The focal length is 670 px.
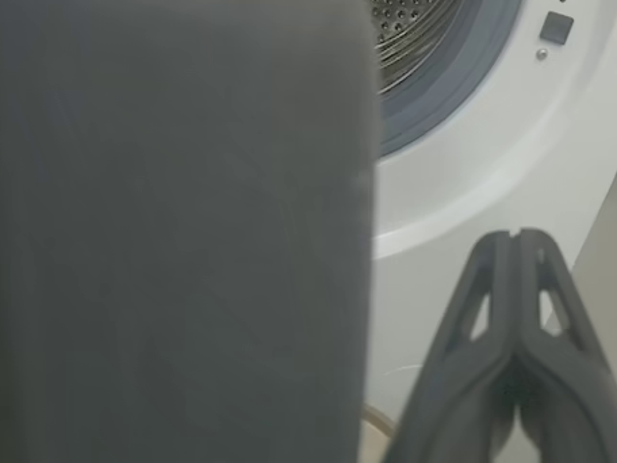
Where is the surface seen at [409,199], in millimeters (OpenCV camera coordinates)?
(74, -23, 521)

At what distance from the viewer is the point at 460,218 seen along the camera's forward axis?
20.28 inches

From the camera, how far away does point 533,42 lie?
441 mm

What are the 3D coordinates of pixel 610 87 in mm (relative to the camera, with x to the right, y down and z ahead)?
(213, -101, 447)

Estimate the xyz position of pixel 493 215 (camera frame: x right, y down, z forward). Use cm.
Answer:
(13.8, -0.9, 50.9)

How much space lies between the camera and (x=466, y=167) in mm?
504

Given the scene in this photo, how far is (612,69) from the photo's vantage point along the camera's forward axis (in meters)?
0.44

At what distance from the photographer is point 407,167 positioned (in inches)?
19.87

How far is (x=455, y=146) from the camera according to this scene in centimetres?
49.5

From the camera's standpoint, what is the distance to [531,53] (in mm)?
447

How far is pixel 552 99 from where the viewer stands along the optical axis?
1.537ft

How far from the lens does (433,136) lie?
48.9 centimetres

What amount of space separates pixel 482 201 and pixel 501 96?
0.279 feet
